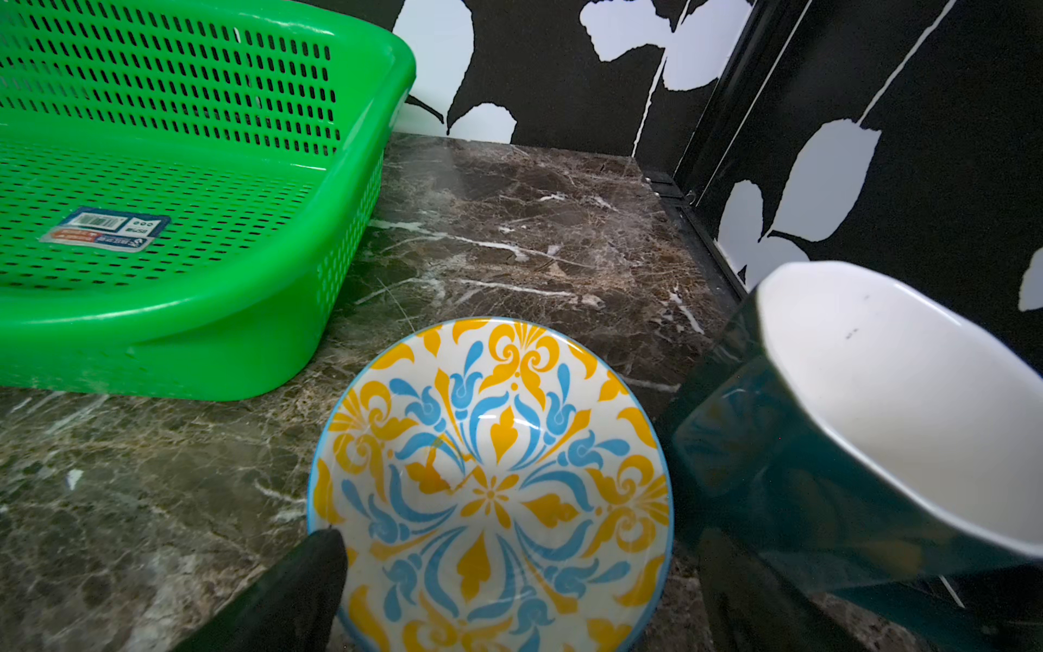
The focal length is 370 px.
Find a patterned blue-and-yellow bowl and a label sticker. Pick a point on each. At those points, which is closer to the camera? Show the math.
Patterned blue-and-yellow bowl: pixel (490, 483), depth ~ 16.6 cm
Label sticker: pixel (95, 227), depth ~ 23.1 cm
Compare the depths: 16.6 < 23.1
Closer to the camera: patterned blue-and-yellow bowl
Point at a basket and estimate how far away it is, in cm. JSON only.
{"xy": [212, 116], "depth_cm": 27.7}
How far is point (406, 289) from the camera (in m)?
0.244
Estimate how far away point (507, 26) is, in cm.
32.8
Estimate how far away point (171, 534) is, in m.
0.145
